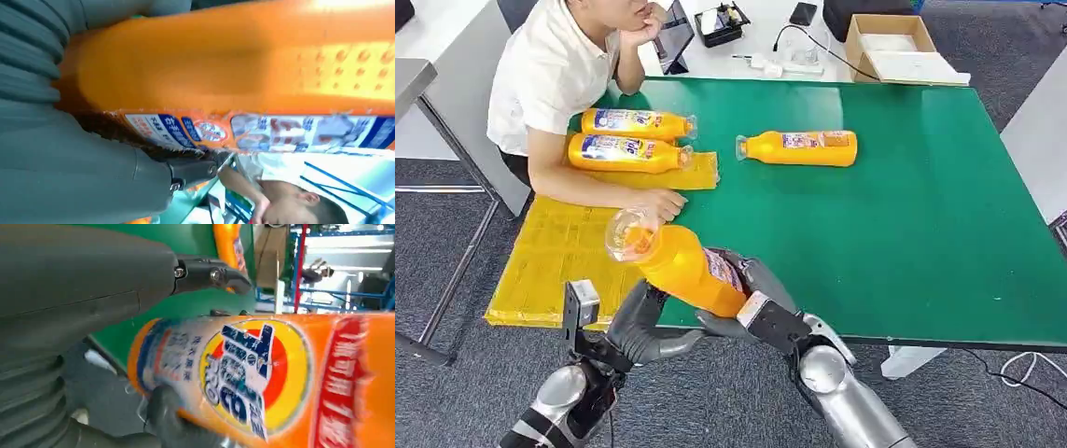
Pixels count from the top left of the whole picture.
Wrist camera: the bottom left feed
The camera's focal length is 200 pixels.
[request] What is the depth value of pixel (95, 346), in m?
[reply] 0.328 meters, roughly.
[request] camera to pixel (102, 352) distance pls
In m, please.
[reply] 0.339 meters, roughly.
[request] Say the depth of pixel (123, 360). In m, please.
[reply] Depth: 0.378 meters.
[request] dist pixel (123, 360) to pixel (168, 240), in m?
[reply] Around 0.262 meters.
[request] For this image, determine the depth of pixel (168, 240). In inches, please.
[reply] It's about 16.4 inches away.
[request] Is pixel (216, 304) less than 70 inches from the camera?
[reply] yes
